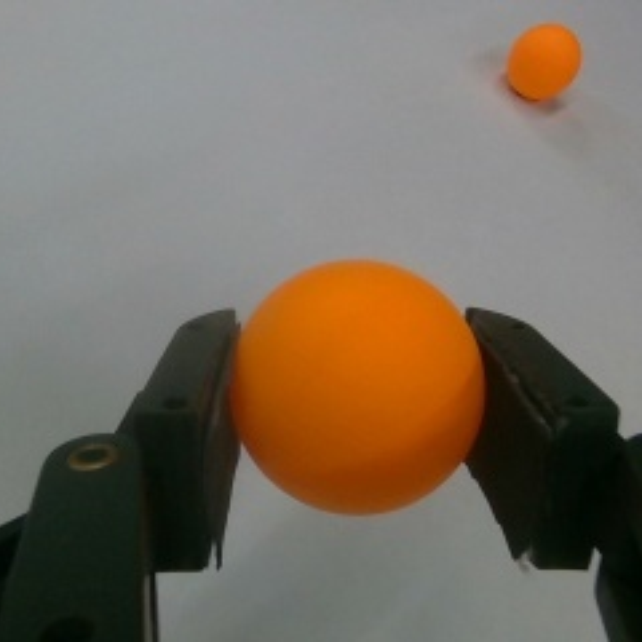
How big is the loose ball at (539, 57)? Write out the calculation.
Real size: about 3.6 cm
Opposite edges: (520, 38), (565, 84)
Apparent size = sqrt((565 - 520)^2 + (84 - 38)^2) = 64 px
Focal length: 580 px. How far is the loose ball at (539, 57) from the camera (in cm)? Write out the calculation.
Distance = focal length * real size / apparent size = 580 * 3.6 / 64 = 32.6 cm
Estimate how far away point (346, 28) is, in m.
0.340
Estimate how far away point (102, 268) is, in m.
0.223
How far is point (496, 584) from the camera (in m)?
0.195
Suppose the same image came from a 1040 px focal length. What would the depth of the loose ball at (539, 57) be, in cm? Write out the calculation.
Distance = focal length * real size / apparent size = 1040 * 3.6 / 64 = 58.5 cm
